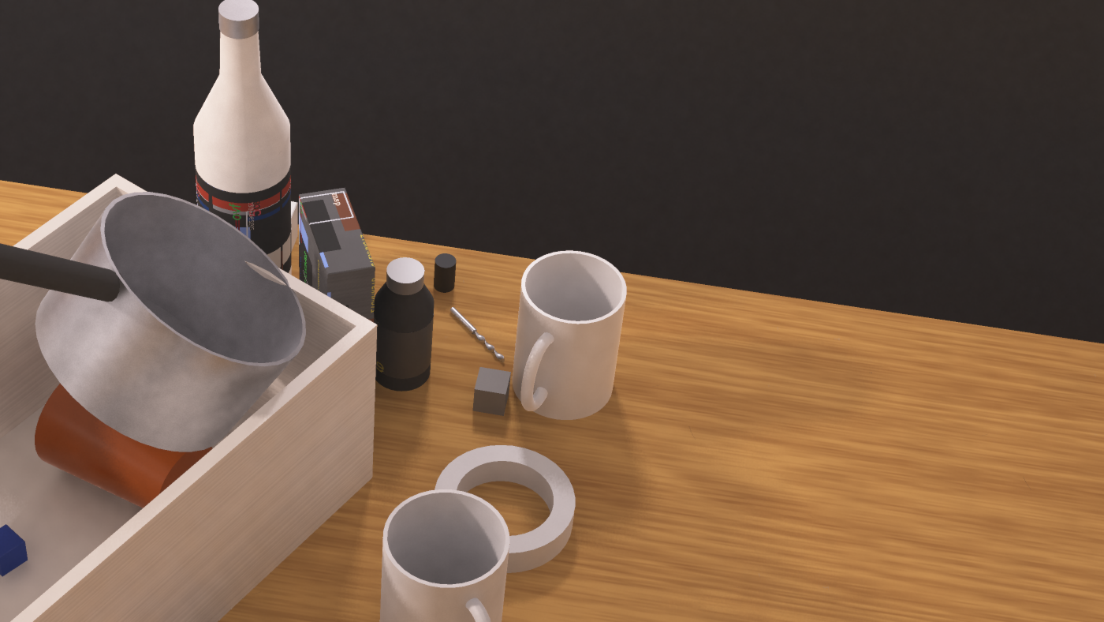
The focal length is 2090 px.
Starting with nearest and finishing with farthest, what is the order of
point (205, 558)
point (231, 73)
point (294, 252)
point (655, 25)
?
point (205, 558) → point (231, 73) → point (294, 252) → point (655, 25)

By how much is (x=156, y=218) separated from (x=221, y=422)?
0.551ft

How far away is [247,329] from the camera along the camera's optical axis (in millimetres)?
1578

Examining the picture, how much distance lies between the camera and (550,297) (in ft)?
5.662

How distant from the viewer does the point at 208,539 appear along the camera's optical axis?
4.821ft

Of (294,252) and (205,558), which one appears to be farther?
(294,252)

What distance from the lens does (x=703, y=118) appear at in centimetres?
203.0

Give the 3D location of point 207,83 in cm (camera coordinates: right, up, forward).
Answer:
(-34.3, 22.6, 208.1)

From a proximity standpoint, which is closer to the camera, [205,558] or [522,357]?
[205,558]

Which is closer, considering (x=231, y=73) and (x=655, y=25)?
(x=231, y=73)

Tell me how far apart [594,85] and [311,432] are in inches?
24.38

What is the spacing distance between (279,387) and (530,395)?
0.646 ft

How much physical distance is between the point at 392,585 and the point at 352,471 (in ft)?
0.560

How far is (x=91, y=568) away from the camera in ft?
4.445

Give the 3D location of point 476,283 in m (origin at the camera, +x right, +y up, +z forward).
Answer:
(-0.066, 0.024, 1.822)

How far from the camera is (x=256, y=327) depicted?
1.572 m

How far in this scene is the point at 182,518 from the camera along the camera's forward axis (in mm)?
1424

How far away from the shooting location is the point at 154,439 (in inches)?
57.92

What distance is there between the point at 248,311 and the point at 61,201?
1.173 ft

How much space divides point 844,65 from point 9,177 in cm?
88.4

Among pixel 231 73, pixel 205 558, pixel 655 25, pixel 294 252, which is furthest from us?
pixel 655 25

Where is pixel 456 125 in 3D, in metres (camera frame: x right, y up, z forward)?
(-0.095, 0.184, 2.076)

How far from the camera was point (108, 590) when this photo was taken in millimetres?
1384
